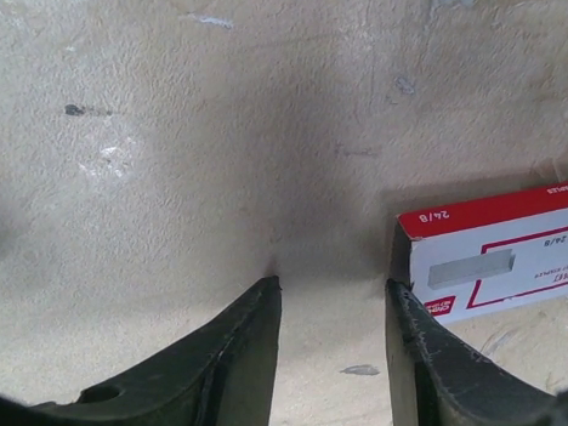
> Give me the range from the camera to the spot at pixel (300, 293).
155 millimeters
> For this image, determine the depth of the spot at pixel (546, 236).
135 millimeters
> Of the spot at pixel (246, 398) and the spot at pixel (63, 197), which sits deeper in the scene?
the spot at pixel (63, 197)
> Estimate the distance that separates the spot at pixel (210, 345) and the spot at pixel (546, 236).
94 millimeters
